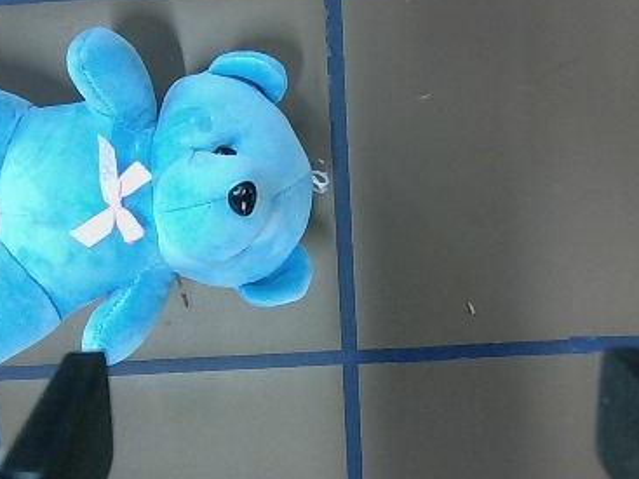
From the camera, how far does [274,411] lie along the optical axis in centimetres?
51.3

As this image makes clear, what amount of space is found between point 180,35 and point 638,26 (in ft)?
0.86

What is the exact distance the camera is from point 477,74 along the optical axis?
462 millimetres

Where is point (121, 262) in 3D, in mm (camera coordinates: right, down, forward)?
(-106, 12, 428)

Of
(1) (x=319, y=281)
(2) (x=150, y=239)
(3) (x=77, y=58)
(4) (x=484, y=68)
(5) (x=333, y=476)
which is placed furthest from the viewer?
(5) (x=333, y=476)

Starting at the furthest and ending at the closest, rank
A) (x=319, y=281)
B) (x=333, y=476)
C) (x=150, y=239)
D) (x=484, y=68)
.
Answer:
(x=333, y=476) → (x=319, y=281) → (x=484, y=68) → (x=150, y=239)

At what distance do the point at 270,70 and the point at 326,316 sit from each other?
156mm

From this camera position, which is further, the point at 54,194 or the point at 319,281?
the point at 319,281

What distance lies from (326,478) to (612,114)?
0.28 meters

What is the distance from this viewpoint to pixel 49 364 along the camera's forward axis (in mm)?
504

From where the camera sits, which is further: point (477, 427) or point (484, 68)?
point (477, 427)

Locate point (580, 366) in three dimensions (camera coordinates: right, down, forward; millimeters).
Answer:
(159, 77, 508)

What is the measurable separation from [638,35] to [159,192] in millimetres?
284

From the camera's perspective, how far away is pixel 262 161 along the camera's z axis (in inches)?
16.13

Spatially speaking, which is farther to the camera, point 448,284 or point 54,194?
point 448,284

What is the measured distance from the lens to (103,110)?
408mm

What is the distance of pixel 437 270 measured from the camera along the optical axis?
1.613 feet

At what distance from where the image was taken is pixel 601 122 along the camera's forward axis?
47.1 cm

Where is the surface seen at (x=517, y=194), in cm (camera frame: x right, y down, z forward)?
(11.7, -2.7, 48.0)

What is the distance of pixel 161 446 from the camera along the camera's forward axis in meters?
0.52

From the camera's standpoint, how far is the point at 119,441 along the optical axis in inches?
20.37

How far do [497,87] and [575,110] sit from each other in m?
0.05

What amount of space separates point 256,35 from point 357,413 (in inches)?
9.46
